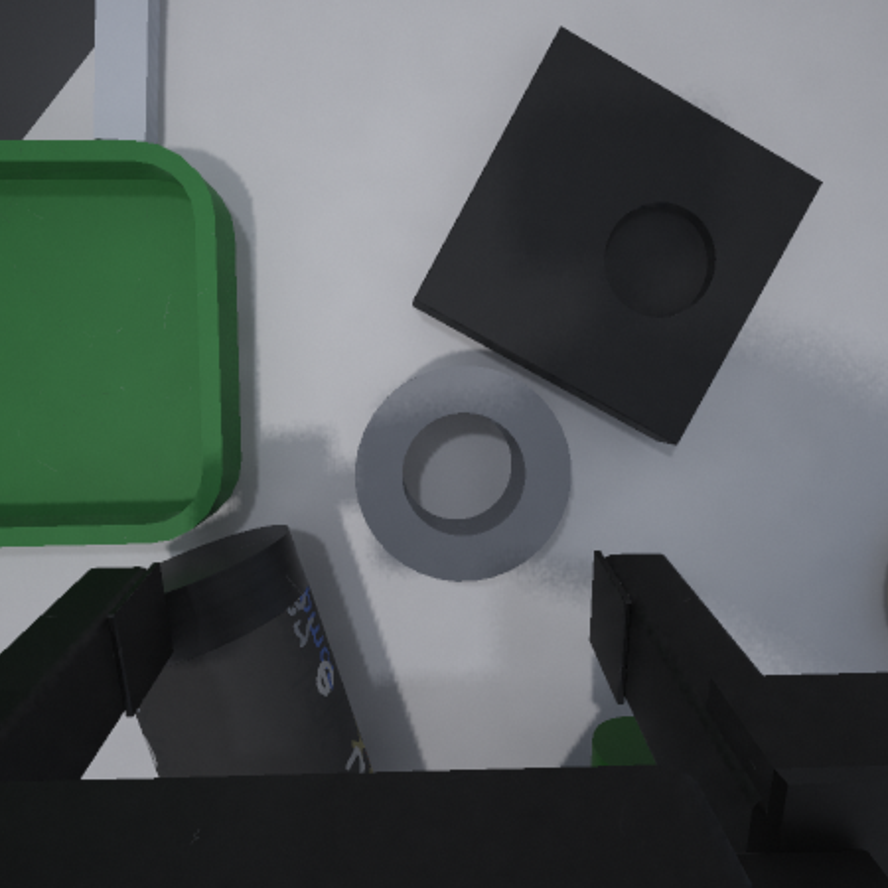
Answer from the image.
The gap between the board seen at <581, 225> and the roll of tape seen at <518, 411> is 6 millimeters.
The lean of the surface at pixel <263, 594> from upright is 41°.
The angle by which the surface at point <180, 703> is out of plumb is 80°.
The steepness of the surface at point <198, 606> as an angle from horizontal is 16°.
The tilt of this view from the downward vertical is 7°.
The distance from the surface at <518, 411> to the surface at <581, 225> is 52 millimeters.
